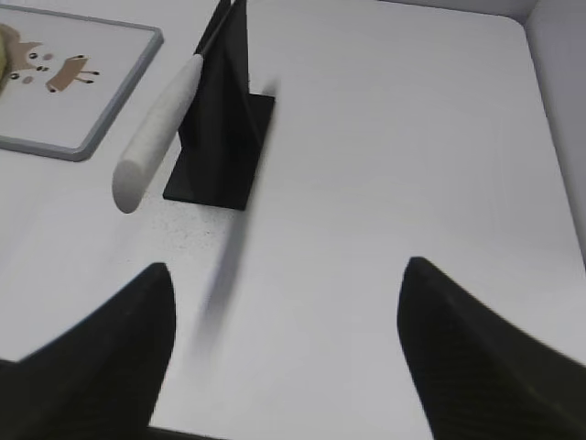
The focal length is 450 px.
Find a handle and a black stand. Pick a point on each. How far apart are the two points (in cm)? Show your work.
Handle: pixel (139, 162), depth ≈ 24.9 cm
Black stand: pixel (222, 132), depth ≈ 40.5 cm
Difference in the image plane ≈ 4.6 cm
Depth difference = 40.5 − 24.9 = 15.6 cm
Straight-line distance = √(difference in the image plane² + depth difference²) = √(4.6² + 15.6²) = 16.3 cm
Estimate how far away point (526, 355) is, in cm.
7.7
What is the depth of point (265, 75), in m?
0.530
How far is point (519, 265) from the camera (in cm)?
39.2
